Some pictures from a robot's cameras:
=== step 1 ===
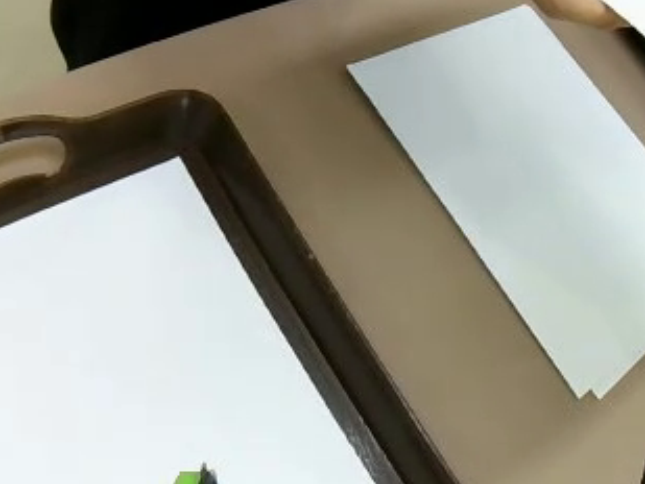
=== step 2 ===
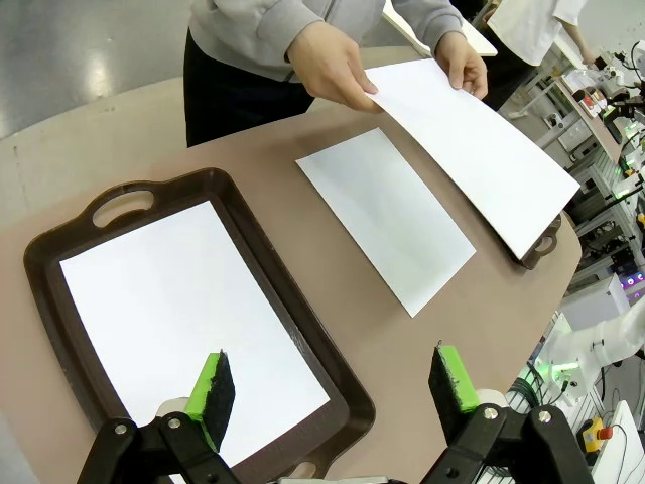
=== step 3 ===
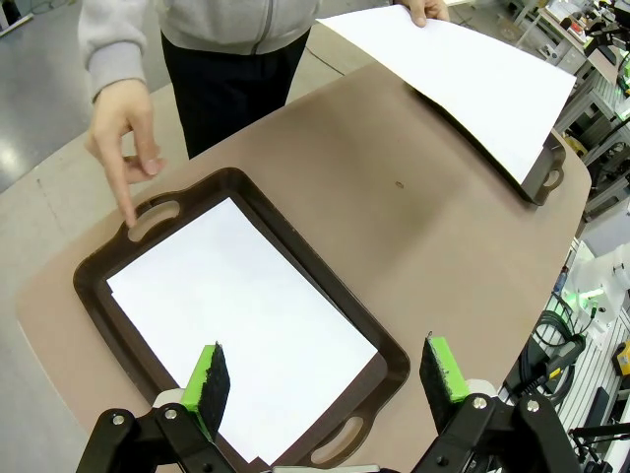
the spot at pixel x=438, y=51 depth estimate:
0.390 metres
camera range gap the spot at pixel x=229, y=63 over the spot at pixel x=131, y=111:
0.284 metres
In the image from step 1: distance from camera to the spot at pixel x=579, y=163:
0.585 metres
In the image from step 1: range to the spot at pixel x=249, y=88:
0.521 metres
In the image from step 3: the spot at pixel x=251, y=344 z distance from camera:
0.430 metres
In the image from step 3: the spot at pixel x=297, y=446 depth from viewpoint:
0.390 metres
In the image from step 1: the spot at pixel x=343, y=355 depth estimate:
0.443 metres
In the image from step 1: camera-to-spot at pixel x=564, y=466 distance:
0.468 metres
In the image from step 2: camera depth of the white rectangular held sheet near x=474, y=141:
0.395 metres
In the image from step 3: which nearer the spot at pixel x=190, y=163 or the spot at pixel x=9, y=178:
the spot at pixel x=190, y=163
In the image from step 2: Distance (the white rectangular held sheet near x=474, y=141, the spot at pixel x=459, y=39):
0.211 metres
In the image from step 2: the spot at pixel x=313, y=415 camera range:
0.400 metres
